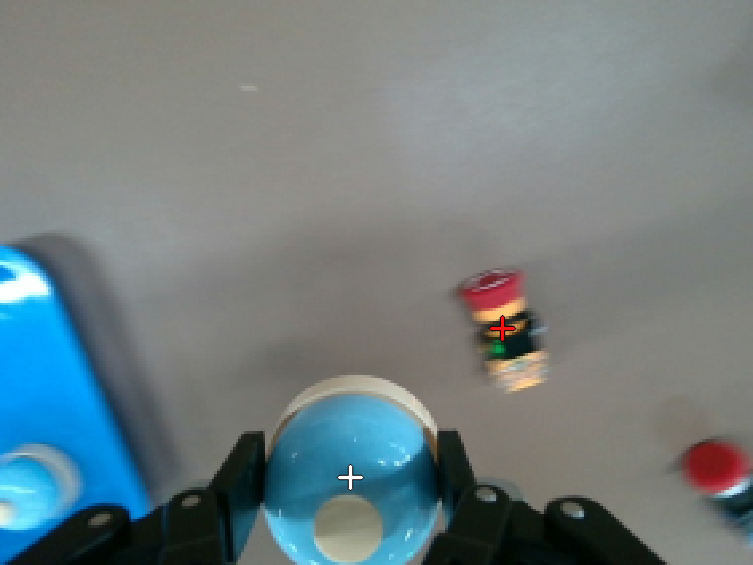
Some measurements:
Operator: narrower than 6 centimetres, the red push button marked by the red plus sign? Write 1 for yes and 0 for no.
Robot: 1
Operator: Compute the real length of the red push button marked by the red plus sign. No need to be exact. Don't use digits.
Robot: Eight centimetres.
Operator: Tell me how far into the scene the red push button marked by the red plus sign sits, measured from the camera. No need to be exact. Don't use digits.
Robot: Thirty centimetres.
